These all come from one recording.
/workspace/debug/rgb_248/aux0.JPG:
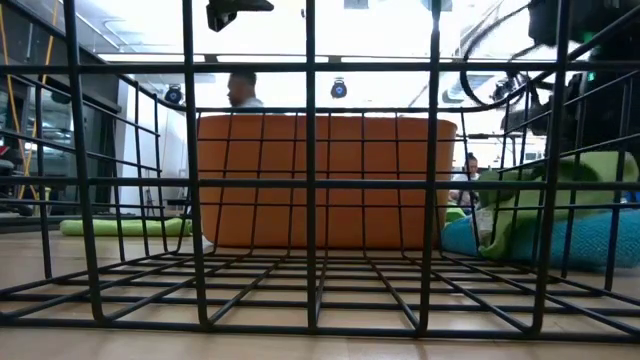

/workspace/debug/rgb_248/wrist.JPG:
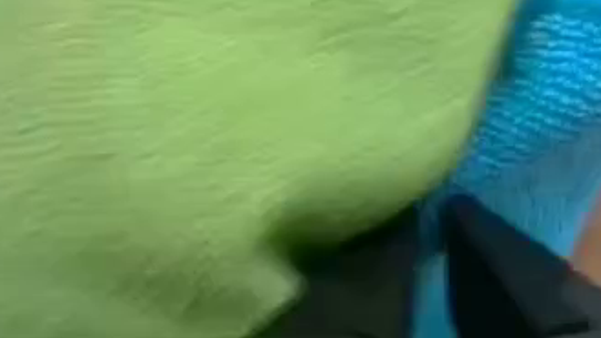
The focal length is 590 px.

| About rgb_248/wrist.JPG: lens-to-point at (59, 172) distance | 0.10 meters |
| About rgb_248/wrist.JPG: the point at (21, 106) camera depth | 0.10 meters |
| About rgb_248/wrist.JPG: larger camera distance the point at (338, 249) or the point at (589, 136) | the point at (589, 136) |
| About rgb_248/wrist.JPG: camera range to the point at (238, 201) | 0.09 meters |
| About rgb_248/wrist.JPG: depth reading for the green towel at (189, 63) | 0.09 meters |
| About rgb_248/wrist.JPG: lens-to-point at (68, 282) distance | 0.10 meters |
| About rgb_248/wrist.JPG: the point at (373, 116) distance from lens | 0.10 meters |
